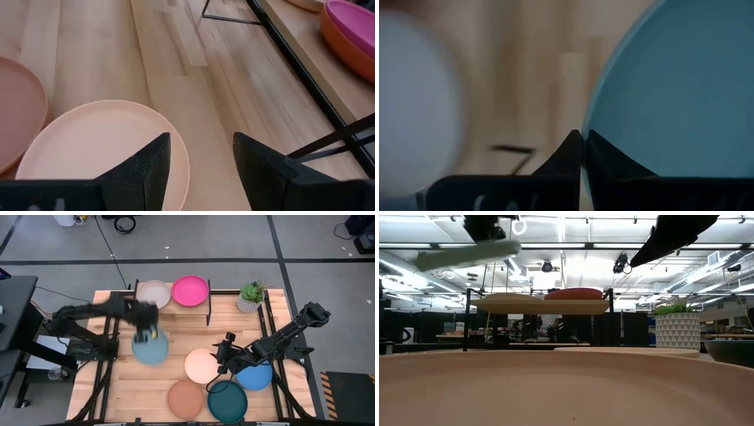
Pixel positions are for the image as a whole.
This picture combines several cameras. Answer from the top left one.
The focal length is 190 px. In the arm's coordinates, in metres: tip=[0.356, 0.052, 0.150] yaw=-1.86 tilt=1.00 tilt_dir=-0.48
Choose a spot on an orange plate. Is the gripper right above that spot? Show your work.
Orange plate: pixel (345, 50)
Spot straight below the gripper: (159, 193)
Offset right in the picture ≈ 0.195 m
Offset up in the picture ≈ 0.145 m
Picture right, in the arm's axes = (cos(yaw), sin(yaw)) = (cos(-1.86), sin(-1.86)) = (-0.285, -0.958)
Picture up, in the arm's axes = (-sin(yaw), cos(yaw)) = (0.958, -0.285)
Move = offset right * picture right + offset up * picture up = 0.195 * (-0.285, -0.958) + 0.145 * (0.958, -0.285) = (0.083, -0.228) m
Goal = tip + move = (0.356, 0.052) + (0.083, -0.228) = (0.439, -0.176) m
Length of the move = sqrt(0.083^2 + (-0.228)^2) = 0.243 m
Lined up (within 0.02 m)? 0.243 >= 0.02, so no
